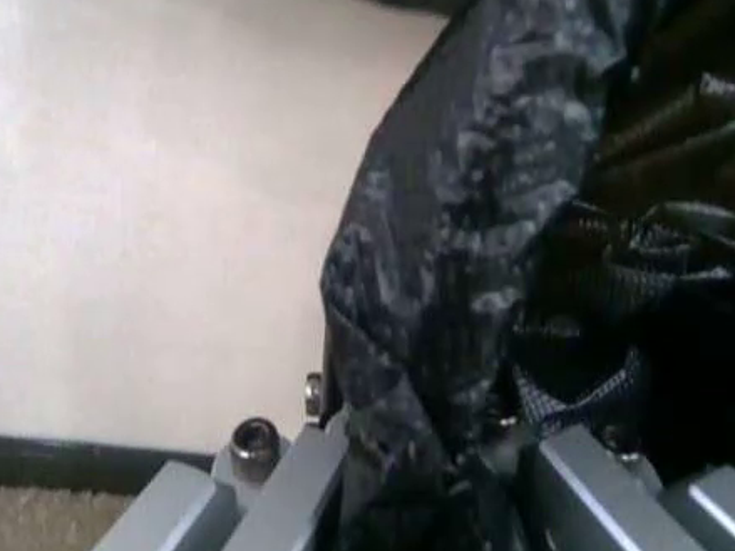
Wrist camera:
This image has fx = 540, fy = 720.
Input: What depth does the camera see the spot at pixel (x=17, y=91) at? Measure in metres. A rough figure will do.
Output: About 0.25m
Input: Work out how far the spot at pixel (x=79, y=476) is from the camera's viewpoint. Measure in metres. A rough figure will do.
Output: About 0.45m
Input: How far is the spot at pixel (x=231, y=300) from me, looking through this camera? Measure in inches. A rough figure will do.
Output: About 14in
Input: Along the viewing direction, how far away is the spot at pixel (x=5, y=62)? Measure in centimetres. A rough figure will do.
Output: About 24cm
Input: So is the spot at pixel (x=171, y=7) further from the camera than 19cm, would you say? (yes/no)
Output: Yes
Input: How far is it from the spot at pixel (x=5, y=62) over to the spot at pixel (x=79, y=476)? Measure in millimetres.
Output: About 297mm
